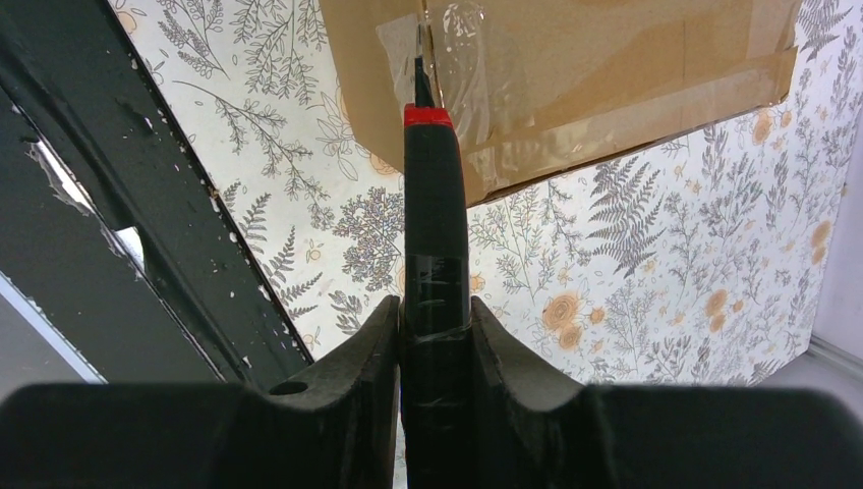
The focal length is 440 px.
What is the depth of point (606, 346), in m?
0.52
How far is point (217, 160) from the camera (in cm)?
27.8
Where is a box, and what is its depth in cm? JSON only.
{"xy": [573, 80], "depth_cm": 17.4}
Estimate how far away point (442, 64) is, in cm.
15.1
